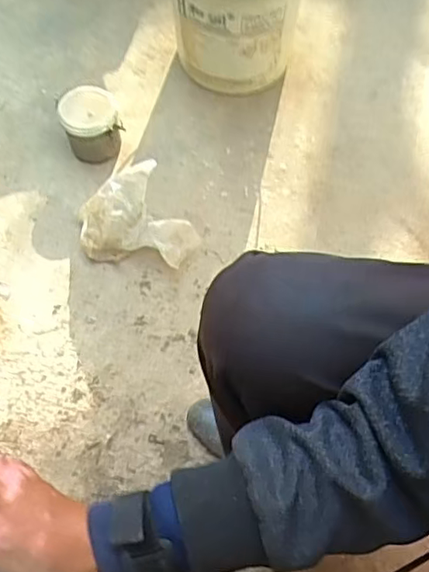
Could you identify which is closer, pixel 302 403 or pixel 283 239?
pixel 302 403

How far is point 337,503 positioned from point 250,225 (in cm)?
76.4

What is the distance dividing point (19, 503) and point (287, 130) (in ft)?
3.179

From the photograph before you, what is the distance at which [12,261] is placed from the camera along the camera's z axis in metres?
1.034

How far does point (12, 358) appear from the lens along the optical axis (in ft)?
3.110

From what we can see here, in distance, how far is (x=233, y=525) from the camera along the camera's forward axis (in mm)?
358

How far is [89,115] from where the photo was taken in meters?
1.074

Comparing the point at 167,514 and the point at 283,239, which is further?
the point at 283,239

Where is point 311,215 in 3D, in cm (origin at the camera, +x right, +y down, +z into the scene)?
(17.4, -12.3, 106.1)

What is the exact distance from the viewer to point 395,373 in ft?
1.136

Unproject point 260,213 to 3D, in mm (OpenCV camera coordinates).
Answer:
(85, -130, 1092)

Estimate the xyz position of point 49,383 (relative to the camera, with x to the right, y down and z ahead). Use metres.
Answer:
(-0.265, 0.157, 0.929)

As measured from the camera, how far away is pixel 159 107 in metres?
1.173

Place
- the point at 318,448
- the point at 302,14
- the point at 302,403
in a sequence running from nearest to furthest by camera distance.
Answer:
the point at 318,448, the point at 302,403, the point at 302,14

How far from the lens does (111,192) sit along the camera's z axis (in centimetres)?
98.4

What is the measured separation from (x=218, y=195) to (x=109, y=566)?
0.839 metres

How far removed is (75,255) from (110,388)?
0.815 ft

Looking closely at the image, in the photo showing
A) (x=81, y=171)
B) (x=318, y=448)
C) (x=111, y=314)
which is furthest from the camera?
(x=81, y=171)

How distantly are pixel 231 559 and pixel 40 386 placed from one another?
0.624m

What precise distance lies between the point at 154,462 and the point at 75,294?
325mm

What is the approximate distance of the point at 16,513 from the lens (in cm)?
36.6

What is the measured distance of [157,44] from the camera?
1294mm
